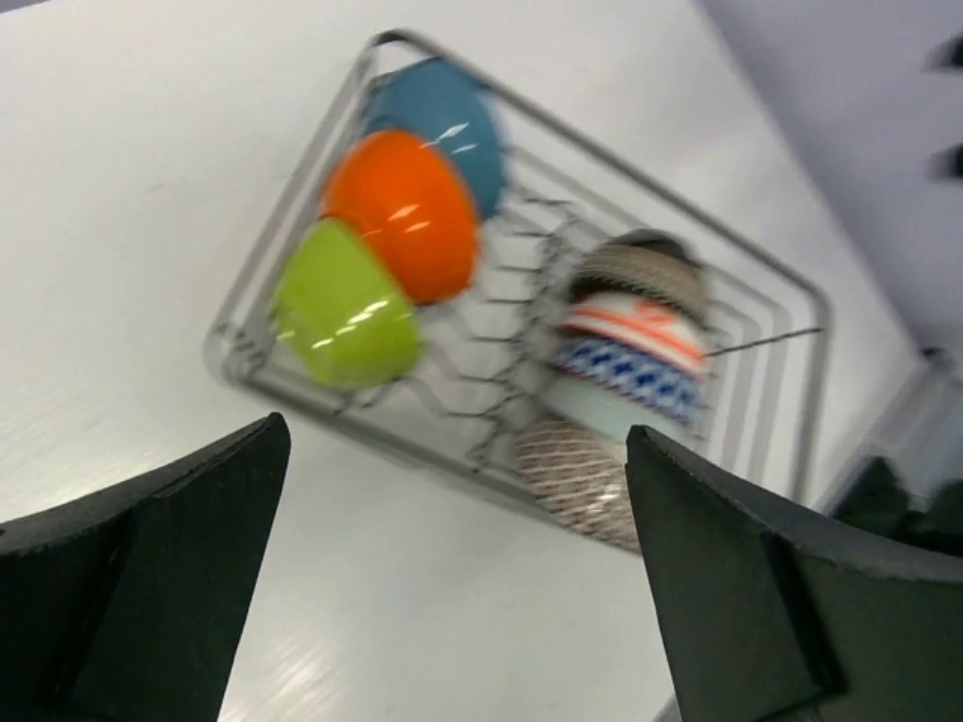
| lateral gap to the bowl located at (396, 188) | 4 cm to the left |
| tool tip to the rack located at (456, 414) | 31 cm |
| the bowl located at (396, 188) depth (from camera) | 34 cm |
